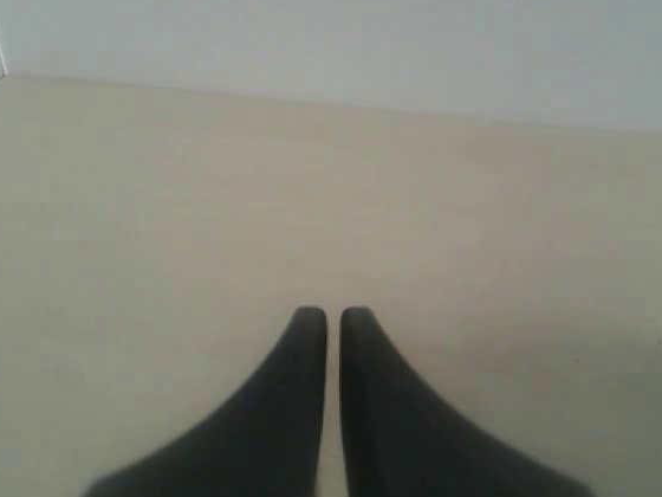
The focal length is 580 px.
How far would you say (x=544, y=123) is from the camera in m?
0.66

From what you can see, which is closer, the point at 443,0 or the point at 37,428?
the point at 37,428

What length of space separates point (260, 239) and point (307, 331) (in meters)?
0.35

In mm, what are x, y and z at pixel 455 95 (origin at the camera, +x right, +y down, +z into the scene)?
(141, -173, 648)

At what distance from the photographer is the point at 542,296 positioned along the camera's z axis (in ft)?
1.35

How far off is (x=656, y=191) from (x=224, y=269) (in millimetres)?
406

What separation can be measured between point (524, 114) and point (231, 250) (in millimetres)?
398

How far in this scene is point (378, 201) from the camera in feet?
1.66

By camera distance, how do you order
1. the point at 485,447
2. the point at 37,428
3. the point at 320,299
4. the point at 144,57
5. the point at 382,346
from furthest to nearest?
1. the point at 144,57
2. the point at 320,299
3. the point at 37,428
4. the point at 382,346
5. the point at 485,447

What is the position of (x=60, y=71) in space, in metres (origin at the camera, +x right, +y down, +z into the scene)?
(-0.316, -0.207, 0.682)

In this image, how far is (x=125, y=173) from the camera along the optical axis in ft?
1.71

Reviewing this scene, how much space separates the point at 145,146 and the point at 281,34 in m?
0.19

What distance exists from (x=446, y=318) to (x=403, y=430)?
328mm

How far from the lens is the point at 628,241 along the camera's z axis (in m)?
0.47

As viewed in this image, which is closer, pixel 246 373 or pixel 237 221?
pixel 246 373

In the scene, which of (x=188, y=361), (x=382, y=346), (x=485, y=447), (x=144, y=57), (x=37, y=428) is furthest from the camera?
(x=144, y=57)

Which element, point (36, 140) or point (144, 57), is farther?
point (144, 57)

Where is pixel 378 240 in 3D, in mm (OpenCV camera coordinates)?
(38, -6, 456)

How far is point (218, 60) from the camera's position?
0.65m

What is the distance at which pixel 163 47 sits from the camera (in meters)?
0.65

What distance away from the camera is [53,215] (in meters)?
0.46

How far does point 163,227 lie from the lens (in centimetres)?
45.5

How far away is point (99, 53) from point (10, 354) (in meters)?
0.43
